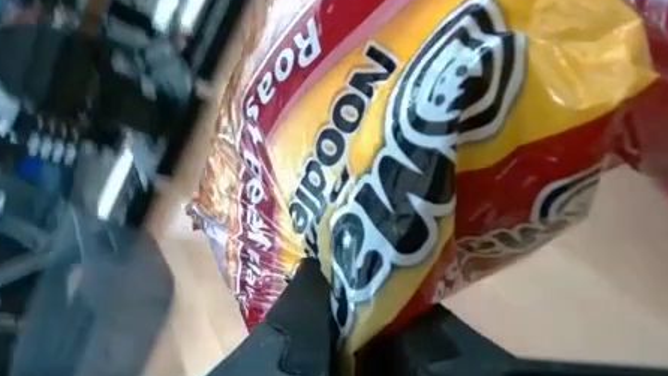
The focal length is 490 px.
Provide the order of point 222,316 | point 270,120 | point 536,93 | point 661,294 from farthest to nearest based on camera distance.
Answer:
point 222,316
point 661,294
point 270,120
point 536,93

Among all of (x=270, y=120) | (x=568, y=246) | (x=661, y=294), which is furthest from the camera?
(x=568, y=246)

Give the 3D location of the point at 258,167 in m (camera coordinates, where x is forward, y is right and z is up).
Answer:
(0.113, -0.018, 0.005)

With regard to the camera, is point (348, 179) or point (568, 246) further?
point (568, 246)

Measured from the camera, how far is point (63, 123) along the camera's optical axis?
0.427 meters

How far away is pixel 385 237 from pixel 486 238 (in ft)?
0.059

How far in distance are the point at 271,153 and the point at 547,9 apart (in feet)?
0.194

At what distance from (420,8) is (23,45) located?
0.434 metres

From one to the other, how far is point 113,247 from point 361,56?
379 millimetres

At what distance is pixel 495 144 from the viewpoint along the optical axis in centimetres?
7.2

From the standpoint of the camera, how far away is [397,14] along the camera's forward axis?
0.273 ft

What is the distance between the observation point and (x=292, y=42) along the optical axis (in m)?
0.104

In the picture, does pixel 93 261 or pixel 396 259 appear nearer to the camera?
pixel 396 259

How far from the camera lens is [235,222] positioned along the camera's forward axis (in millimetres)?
124

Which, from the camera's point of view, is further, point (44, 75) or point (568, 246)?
point (44, 75)

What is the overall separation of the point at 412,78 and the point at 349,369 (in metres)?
0.047

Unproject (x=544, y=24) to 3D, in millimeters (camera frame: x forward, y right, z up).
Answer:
(71, 29, 23)

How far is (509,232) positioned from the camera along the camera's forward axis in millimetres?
81

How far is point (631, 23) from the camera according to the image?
0.072 metres

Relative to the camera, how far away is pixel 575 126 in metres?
0.071

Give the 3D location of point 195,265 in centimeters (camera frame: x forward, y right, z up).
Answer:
(40.1, -11.7, -6.6)

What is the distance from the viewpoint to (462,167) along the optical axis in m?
0.074
